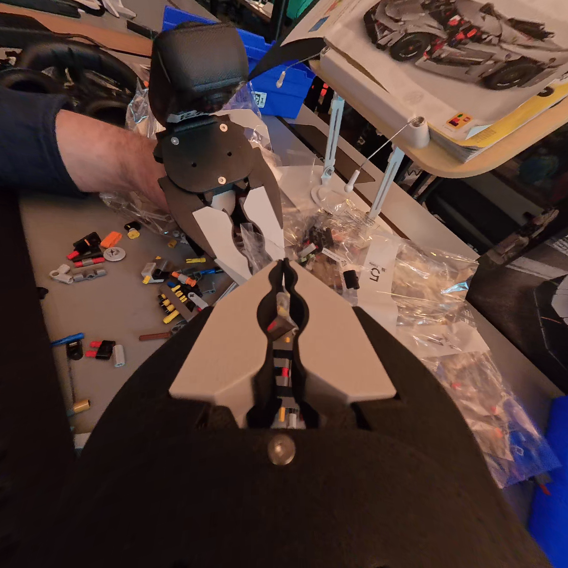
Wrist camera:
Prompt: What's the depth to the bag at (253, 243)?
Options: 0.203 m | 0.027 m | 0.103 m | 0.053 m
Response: 0.203 m

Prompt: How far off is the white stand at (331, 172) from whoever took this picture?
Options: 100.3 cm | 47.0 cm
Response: 47.0 cm

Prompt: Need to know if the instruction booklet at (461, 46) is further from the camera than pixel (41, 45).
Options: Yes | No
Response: No

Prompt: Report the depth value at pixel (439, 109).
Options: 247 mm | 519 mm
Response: 247 mm

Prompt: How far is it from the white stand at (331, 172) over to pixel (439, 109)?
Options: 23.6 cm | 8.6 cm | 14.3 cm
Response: 23.6 cm

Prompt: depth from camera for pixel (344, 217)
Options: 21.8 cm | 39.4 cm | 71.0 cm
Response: 39.4 cm

